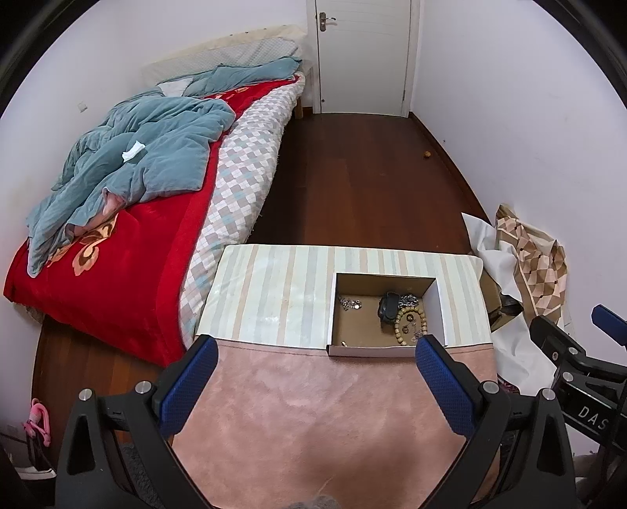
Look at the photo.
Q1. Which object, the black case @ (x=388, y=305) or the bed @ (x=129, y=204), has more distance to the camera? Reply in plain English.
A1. The bed is the farther one.

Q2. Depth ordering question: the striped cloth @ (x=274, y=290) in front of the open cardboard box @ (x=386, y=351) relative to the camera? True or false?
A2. False.

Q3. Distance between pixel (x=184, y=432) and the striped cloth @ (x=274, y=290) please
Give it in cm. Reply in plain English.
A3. Around 32.1 cm.

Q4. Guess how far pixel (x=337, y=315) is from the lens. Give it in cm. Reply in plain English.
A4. I'd estimate 41.3 cm.

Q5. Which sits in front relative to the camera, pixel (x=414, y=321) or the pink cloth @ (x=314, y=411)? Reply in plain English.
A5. The pink cloth @ (x=314, y=411) sits closer.

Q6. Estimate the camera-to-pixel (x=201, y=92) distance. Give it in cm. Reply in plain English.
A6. I'd say 131.4 cm.

